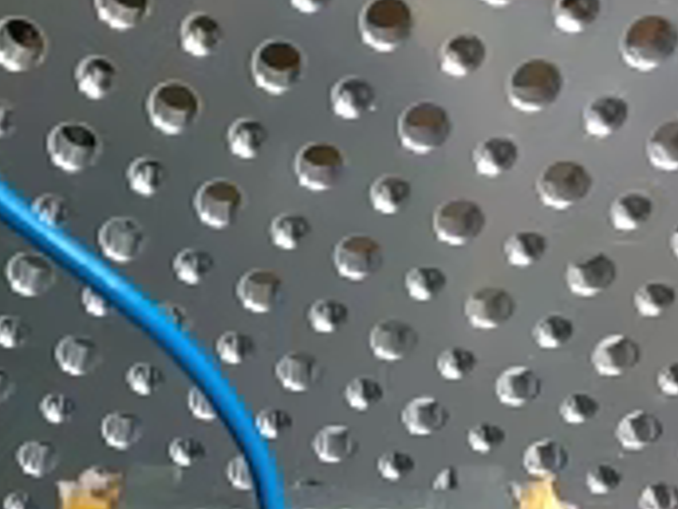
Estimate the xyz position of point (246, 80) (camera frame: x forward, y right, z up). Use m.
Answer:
(0.212, -0.016, 0.030)

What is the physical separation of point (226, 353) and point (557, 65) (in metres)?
0.084

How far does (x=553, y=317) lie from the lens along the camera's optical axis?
24.1cm

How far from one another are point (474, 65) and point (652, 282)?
57 mm

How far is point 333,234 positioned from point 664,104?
6.3 centimetres

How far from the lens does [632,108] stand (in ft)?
0.710

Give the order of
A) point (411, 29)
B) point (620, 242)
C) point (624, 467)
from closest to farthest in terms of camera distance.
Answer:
1. point (411, 29)
2. point (620, 242)
3. point (624, 467)

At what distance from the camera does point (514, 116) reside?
0.216m

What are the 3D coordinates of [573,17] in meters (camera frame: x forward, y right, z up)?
(0.210, 0.040, 0.040)

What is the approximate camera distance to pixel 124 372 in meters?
0.239

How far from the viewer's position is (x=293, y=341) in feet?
0.777

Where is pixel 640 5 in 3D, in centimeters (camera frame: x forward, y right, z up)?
(20.8, 5.1, 4.1)

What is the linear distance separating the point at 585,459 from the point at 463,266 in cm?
5.5

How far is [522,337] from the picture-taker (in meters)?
0.238

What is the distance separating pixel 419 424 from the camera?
0.251 meters

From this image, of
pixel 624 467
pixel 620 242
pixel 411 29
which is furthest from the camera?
pixel 624 467

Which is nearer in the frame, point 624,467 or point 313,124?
point 313,124

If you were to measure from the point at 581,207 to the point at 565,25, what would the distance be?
0.113 feet

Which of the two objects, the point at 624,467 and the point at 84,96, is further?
the point at 624,467

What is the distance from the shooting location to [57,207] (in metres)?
0.223

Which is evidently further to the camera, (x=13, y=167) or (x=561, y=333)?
(x=561, y=333)

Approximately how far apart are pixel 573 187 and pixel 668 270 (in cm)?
2.5

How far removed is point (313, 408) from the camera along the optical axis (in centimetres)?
24.4
